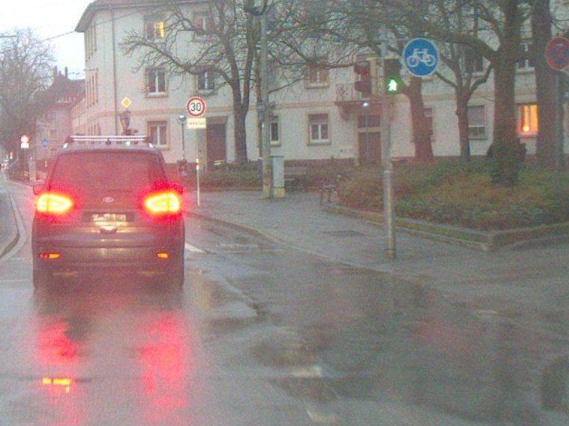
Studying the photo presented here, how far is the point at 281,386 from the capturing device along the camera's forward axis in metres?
8.44

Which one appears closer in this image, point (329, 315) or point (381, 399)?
point (381, 399)

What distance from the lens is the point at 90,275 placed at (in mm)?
13493

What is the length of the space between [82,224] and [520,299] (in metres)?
4.73

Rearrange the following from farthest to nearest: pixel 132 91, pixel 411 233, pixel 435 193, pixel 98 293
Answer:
pixel 132 91 → pixel 435 193 → pixel 411 233 → pixel 98 293

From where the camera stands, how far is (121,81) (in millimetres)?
71552

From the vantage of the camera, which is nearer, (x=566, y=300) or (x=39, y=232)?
(x=566, y=300)

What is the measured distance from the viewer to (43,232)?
44.1ft

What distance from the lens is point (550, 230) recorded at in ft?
70.4

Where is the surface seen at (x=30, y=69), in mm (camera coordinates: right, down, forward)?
(-3414, -1847, 16003)

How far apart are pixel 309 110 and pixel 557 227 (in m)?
47.4

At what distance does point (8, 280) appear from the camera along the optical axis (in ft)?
51.2

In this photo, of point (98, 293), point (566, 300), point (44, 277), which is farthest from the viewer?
point (44, 277)

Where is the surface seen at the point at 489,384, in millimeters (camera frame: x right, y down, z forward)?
(1347, 1083, 8386)

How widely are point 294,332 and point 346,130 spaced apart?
57.5 meters

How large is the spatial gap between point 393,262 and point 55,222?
25.0 feet

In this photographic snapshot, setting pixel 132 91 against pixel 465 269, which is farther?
pixel 132 91

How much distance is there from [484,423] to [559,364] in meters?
2.19

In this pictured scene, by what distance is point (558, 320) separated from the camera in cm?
1150

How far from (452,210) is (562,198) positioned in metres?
1.99

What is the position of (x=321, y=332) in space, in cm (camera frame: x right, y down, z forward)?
(30, 99, 1069)

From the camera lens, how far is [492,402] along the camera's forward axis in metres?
7.78

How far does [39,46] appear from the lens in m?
16.3
